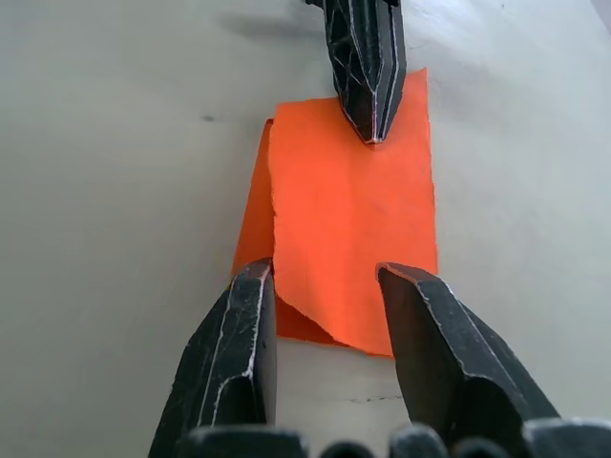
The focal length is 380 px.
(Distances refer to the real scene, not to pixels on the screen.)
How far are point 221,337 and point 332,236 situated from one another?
0.068 metres

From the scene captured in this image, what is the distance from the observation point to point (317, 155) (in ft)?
0.461

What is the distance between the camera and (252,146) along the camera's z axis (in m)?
0.151

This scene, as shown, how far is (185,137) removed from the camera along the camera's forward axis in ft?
0.459

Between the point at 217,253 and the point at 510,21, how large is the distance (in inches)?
11.89

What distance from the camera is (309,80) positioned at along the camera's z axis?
0.583ft

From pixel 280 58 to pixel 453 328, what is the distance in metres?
0.154

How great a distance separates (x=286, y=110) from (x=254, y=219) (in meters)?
0.049

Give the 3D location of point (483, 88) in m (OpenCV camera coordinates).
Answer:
(0.109, -0.085, 0.228)

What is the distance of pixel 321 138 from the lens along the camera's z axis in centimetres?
14.4

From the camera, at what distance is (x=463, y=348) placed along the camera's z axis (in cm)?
6.3

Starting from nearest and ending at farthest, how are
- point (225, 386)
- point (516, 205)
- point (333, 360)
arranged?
1. point (225, 386)
2. point (333, 360)
3. point (516, 205)

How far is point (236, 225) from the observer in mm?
130

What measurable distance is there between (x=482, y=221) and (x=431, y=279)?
108mm

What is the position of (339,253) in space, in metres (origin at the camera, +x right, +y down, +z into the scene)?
(0.011, 0.009, 0.125)

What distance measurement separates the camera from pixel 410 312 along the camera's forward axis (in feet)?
0.257

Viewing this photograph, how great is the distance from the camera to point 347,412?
111mm

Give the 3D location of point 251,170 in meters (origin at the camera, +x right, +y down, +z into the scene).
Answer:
(-0.021, -0.022, 0.145)

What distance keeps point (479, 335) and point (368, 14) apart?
0.124m

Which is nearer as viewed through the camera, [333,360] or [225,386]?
[225,386]

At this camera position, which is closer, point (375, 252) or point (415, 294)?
point (415, 294)

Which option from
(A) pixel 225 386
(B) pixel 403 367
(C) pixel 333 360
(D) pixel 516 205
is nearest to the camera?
(A) pixel 225 386

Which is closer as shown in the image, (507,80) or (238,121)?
(238,121)
